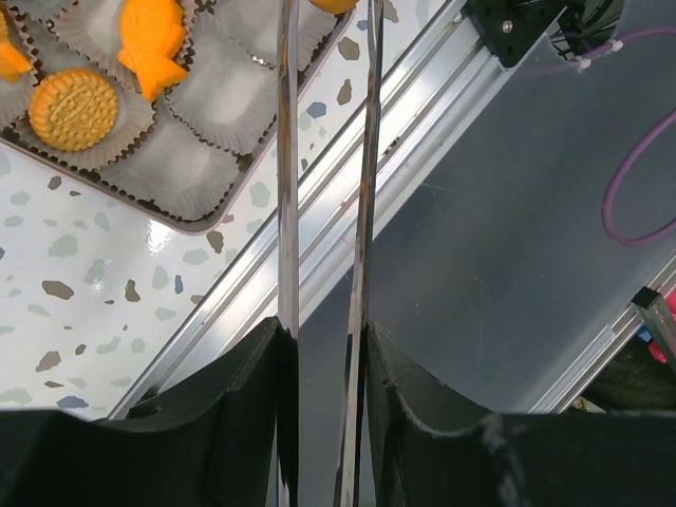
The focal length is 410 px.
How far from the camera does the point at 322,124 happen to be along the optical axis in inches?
12.64

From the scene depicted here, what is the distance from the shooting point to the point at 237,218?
32.3 cm

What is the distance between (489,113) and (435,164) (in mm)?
69

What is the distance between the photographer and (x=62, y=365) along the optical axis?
1.031 feet

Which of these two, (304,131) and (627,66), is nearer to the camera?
(304,131)

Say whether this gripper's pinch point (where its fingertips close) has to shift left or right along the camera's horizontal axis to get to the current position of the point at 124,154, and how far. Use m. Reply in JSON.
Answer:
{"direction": "left", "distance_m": 0.124}

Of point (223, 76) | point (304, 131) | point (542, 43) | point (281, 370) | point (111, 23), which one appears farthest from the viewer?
point (542, 43)

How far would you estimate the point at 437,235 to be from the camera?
0.404 meters

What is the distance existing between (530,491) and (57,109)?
10.62 inches

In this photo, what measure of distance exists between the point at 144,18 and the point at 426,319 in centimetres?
35.6

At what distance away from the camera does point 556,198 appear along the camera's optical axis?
449mm

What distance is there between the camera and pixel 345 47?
304mm

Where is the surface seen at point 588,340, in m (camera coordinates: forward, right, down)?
(0.598, 0.357, 0.123)

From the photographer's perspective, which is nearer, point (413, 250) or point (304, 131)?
point (304, 131)

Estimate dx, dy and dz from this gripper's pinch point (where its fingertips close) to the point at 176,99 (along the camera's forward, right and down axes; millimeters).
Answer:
(96, -92, -118)

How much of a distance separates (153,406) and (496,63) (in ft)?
1.255

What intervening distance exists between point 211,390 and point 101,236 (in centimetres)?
25.6

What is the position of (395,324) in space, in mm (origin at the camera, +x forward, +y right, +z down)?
(429, 53, 71)

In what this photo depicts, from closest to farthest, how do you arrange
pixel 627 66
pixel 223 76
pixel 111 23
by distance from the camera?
pixel 111 23
pixel 223 76
pixel 627 66

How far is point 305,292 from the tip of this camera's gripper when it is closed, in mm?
226

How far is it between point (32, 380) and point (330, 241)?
10.03 inches

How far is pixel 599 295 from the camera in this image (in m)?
0.561

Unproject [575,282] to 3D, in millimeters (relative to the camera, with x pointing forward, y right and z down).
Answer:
(525, 296, 33)

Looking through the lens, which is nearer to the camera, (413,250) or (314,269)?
(314,269)

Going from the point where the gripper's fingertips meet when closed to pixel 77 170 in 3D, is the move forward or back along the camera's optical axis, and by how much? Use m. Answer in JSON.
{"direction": "forward", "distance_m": 0.090}

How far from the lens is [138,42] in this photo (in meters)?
0.228

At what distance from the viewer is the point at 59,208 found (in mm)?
272
